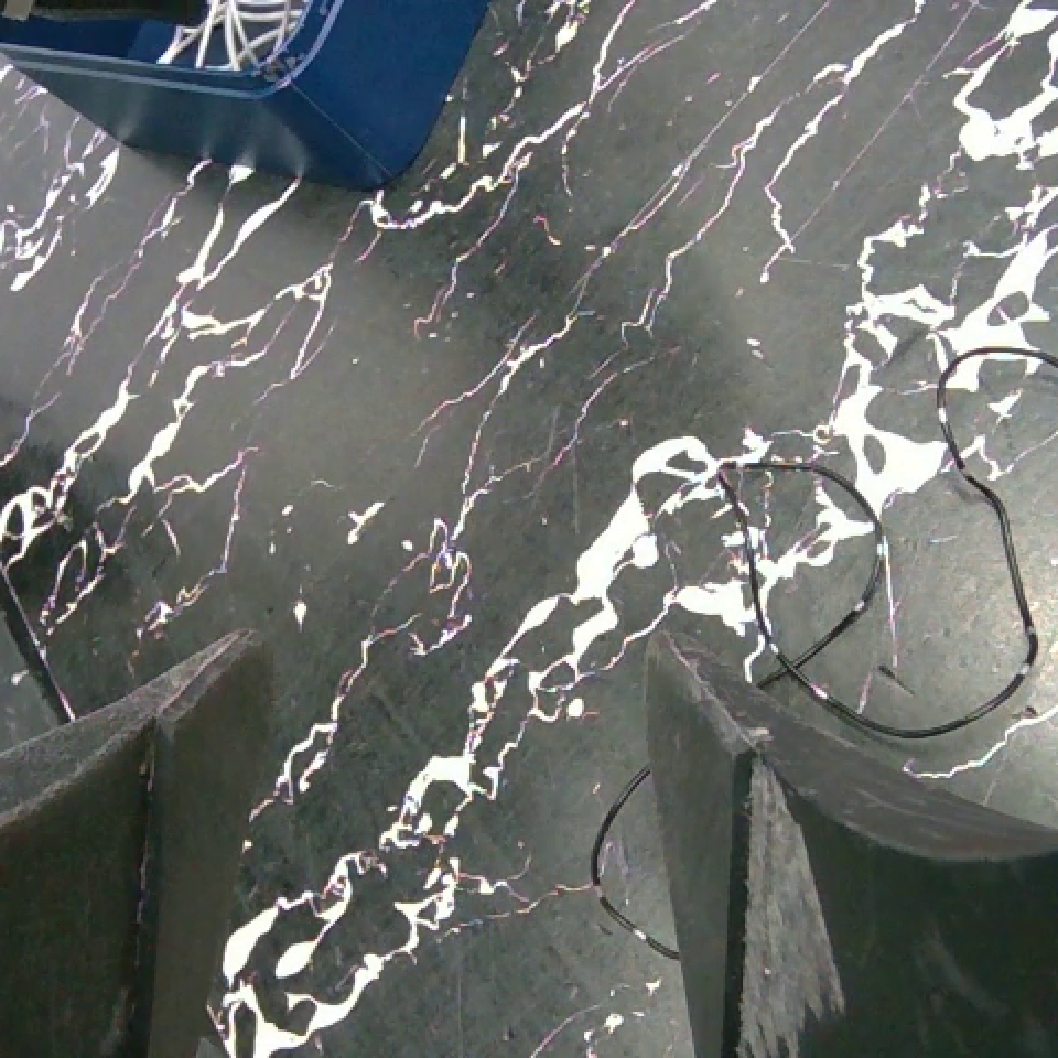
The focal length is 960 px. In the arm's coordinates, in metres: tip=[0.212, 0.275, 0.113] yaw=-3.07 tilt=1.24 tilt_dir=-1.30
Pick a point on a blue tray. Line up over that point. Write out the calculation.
Blue tray: pixel (322, 115)
Where the gripper would land: (671, 719)
Error right in the image ≈ -0.081 m
Error up in the image ≈ 0.182 m
Image right, in the arm's axes = (cos(yaw), sin(yaw)) = (cos(-3.07), sin(-3.07)) = (-0.997, -0.072)
Image up, in the arm's axes = (-sin(yaw), cos(yaw)) = (0.072, -0.997)
Move = error right × image right + error up × image up = -0.081 × (-0.997, -0.072) + 0.182 × (0.072, -0.997) = (0.094, -0.176) m
New position = tip + move = (0.212, 0.275) + (0.094, -0.176) = (0.306, 0.099) m
Length of the move = √(0.094² + (-0.176)²) = 0.200 m
Lined up to begin with (within 0.02 m)? 0.200 ≥ 0.02, so no
